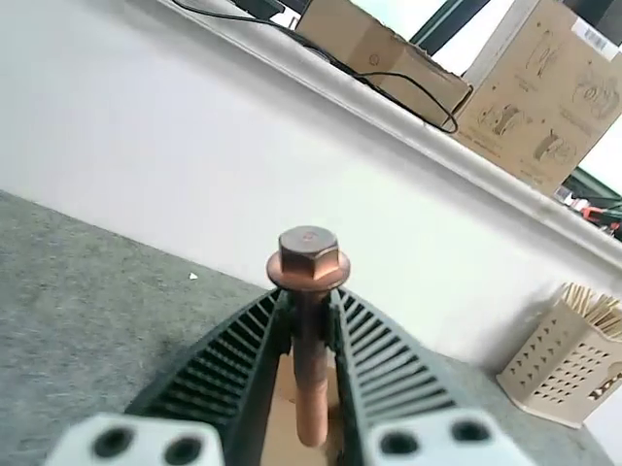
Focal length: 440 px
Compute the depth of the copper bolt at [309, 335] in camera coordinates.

~13 cm

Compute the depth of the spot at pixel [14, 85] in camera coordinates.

~40 cm

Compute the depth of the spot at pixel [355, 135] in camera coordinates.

~48 cm

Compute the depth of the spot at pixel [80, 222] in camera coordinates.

~49 cm

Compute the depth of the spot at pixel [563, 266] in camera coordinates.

~62 cm

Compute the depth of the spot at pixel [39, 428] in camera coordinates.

~27 cm

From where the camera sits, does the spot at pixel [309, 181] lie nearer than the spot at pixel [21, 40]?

no

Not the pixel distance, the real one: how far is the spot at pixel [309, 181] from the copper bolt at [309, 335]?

~38 cm

